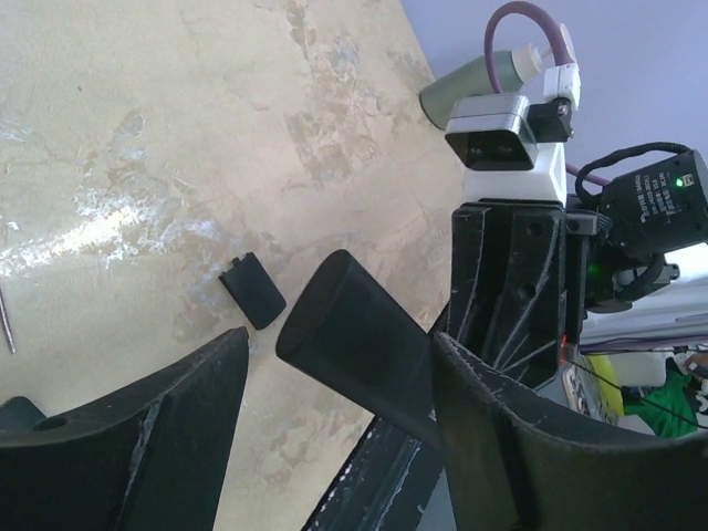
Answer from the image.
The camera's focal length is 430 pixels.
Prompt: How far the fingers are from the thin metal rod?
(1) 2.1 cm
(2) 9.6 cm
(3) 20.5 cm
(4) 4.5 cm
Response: 3

